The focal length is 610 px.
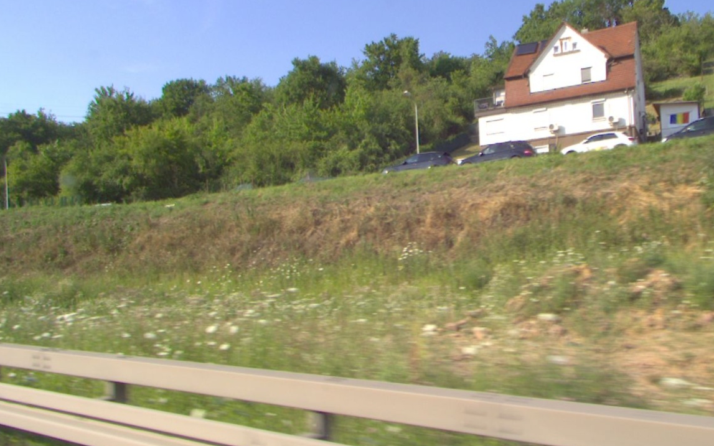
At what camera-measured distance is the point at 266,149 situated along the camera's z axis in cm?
6095

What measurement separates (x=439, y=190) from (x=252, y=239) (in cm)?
892

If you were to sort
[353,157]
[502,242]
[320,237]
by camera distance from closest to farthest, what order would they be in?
1. [502,242]
2. [320,237]
3. [353,157]

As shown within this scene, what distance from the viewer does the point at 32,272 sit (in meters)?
30.0

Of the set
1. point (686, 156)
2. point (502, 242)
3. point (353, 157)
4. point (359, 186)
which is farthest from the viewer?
point (353, 157)

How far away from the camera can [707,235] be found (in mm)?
17269

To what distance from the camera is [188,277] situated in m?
26.9

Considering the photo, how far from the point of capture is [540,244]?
2076 cm

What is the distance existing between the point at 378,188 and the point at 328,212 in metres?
2.99

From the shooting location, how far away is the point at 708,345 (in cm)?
788

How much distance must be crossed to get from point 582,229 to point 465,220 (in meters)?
5.16

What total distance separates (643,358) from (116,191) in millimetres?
59396

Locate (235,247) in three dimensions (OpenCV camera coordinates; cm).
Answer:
(-557, 115, 2985)

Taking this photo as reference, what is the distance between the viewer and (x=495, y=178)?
2798 cm

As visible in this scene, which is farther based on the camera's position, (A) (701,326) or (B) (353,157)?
(B) (353,157)

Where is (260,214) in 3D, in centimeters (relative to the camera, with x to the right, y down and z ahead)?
(-437, -31, 2955)

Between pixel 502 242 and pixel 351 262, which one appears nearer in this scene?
pixel 502 242

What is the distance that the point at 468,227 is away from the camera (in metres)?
23.8

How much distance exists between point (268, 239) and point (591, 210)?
48.1 ft

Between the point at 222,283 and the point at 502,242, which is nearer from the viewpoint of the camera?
the point at 502,242

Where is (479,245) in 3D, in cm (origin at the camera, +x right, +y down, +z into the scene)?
(476, 83, 2331)

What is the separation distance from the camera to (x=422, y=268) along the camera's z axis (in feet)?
72.2

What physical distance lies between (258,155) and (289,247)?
3525 cm
